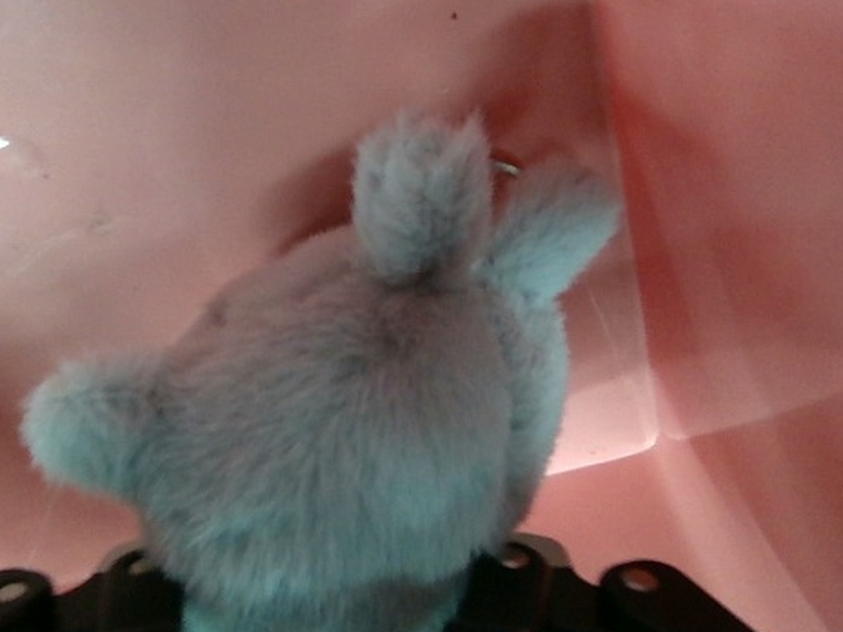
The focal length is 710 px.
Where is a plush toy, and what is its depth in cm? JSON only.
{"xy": [340, 438], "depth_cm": 10.5}
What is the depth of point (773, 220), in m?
0.096
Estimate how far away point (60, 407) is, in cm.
11.1
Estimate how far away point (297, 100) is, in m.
0.130
